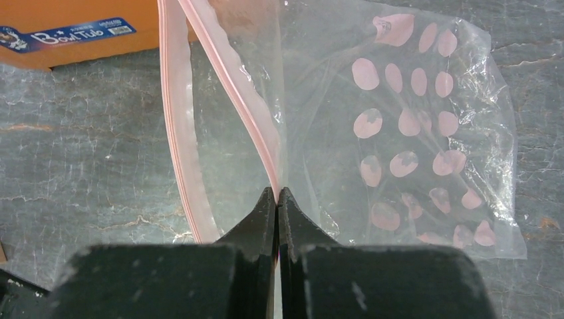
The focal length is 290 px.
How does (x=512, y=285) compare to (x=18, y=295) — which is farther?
(x=18, y=295)

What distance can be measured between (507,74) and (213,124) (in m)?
0.330

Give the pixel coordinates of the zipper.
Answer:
[246, 119]

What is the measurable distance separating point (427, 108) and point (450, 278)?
12.65 inches

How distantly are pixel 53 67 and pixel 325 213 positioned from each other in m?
0.366

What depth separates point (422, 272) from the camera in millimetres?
32

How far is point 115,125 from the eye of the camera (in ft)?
1.088

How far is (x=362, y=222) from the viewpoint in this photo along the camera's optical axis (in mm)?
307

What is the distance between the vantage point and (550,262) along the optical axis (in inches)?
11.42

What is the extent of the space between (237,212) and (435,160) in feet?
0.727

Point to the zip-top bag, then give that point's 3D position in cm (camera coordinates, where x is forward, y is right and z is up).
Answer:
[399, 133], at (31.1, 12.9, 3.0)

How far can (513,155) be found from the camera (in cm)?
30.3

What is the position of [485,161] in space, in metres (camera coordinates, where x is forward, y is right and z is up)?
(0.305, 0.220, -0.001)

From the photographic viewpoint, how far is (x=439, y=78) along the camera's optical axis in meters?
0.314

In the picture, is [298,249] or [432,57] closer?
[298,249]

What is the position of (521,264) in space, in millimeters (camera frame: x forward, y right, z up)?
(291, 246, -106)

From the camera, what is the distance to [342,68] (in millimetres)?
322

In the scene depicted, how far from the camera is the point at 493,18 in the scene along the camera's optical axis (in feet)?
1.049

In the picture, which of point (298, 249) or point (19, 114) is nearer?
point (298, 249)
